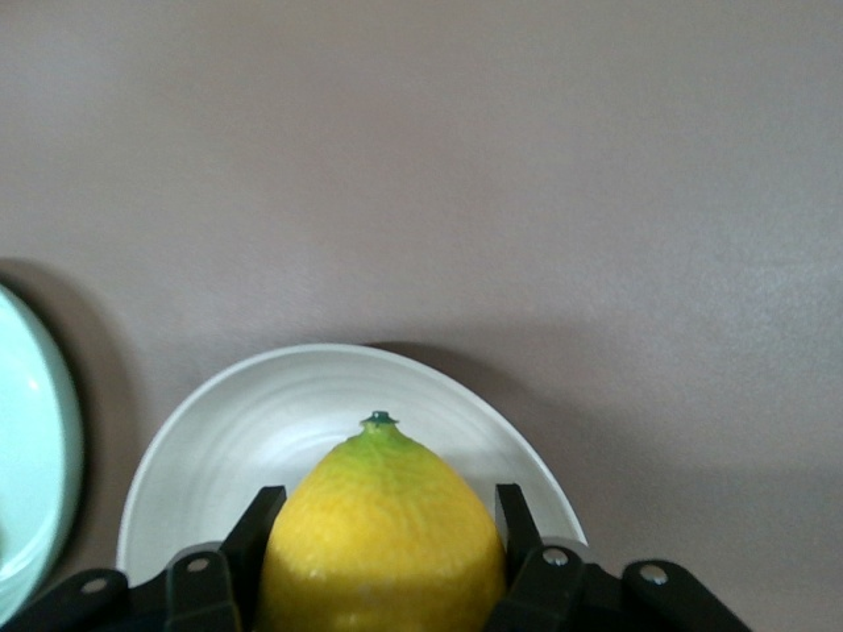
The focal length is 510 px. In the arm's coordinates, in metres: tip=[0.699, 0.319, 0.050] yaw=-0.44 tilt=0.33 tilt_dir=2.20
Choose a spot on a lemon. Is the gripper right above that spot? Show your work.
Lemon: pixel (385, 543)
Going straight down, the gripper lands at: (391, 503)
Gap right in the image ≈ 0.022 m
Gap up in the image ≈ 0.012 m (measured parallel to the ground, though from here the point appears below the landing spot)
Image right, in the arm's axes = (cos(yaw), sin(yaw)) = (cos(-0.44), sin(-0.44)) = (0.905, -0.426)
Image up, in the arm's axes = (-sin(yaw), cos(yaw)) = (0.426, 0.905)
Move = gap right × image right + gap up × image up = 0.022 × (0.905, -0.426) + 0.012 × (0.426, 0.905) = (0.025, 0.001) m
New position = tip + move = (0.699, 0.319) + (0.025, 0.001) = (0.724, 0.320) m
Distance to move = √(0.025² + 0.001²) = 0.025 m
Lined up (within 0.02 m)? 0.025 ≥ 0.02, so no
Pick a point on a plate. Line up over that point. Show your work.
Plate: pixel (258, 424)
Going straight down, the gripper lands at: (391, 503)
Gap right in the image ≈ -0.073 m
Gap up in the image ≈ 0.016 m
Image right, in the arm's axes = (cos(yaw), sin(yaw)) = (cos(-0.44), sin(-0.44)) = (0.905, -0.426)
Image up, in the arm's axes = (-sin(yaw), cos(yaw)) = (0.426, 0.905)
Move = gap right × image right + gap up × image up = -0.073 × (0.905, -0.426) + 0.016 × (0.426, 0.905) = (-0.059, 0.046) m
New position = tip + move = (0.699, 0.319) + (-0.059, 0.046) = (0.640, 0.365) m
Distance to move = √((-0.059)² + 0.046²) = 0.075 m
Lined up already (within 0.02 m)? 0.075 ≥ 0.02, so no
